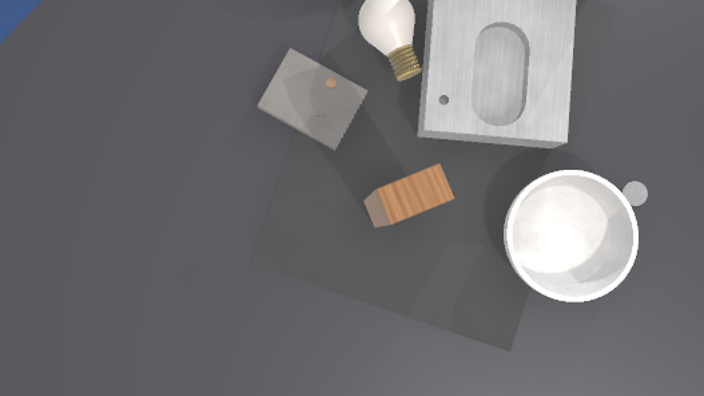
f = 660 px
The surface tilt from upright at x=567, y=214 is 90 degrees.
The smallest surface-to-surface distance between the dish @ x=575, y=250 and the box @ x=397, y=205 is 7.5 cm.
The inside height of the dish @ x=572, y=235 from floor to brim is 3.1 cm.
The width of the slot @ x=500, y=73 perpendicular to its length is 5.1 cm.
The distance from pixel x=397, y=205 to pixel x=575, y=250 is 25.0 cm.
